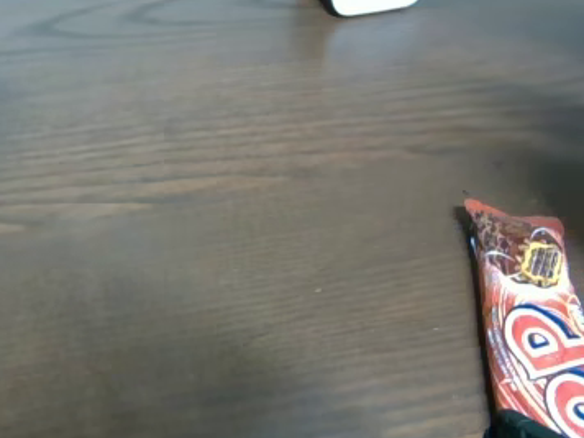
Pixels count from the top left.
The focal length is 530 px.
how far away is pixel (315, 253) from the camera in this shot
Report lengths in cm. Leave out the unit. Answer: 28.8
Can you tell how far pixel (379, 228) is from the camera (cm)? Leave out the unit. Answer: 30.5
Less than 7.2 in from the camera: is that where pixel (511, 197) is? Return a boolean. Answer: false
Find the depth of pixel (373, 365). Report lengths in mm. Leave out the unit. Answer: 243
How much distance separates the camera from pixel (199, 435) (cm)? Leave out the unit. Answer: 21.1
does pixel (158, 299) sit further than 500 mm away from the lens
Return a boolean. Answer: false
